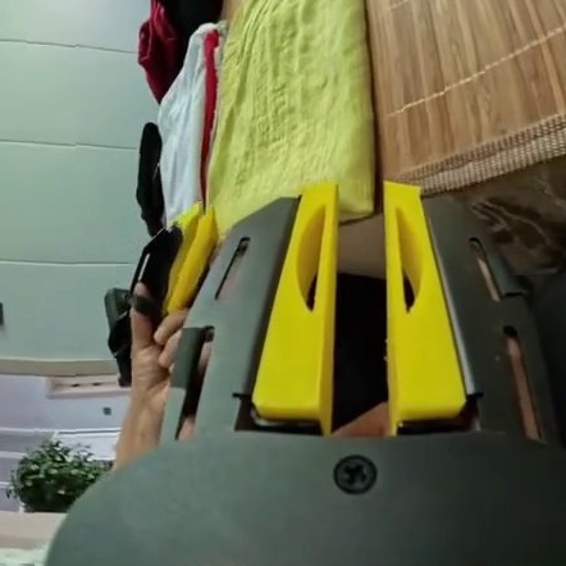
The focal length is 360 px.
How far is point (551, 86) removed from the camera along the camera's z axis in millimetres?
120

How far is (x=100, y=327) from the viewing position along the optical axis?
6.371 feet

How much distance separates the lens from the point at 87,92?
1.854 meters

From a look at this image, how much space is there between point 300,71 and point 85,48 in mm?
2310

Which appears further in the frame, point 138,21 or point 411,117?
point 138,21

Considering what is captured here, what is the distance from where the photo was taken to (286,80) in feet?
1.206

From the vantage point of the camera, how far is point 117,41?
1.891 meters

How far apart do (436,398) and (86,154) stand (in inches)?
90.02

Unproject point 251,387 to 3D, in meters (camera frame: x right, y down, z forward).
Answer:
(-0.007, 0.021, 0.073)

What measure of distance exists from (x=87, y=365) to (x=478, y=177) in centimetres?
220.2

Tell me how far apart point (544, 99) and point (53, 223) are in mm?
2235

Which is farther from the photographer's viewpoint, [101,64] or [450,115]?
[101,64]

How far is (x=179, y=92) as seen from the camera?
0.856 m

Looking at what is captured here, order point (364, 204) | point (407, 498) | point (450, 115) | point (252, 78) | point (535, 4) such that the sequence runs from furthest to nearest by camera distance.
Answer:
point (252, 78), point (364, 204), point (450, 115), point (535, 4), point (407, 498)

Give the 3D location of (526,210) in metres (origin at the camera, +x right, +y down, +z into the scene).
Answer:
(0.148, -0.040, 0.182)

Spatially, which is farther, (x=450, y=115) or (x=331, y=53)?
(x=331, y=53)

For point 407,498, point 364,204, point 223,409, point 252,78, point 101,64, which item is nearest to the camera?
point 407,498

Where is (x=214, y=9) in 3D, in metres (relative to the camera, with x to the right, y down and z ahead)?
(-0.231, -0.730, 0.808)

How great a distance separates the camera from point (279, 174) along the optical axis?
0.377 m

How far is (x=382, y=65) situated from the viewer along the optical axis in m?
0.227

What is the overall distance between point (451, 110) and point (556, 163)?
0.247 ft

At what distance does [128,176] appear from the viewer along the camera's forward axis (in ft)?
6.476

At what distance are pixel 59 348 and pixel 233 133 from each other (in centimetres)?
190.6
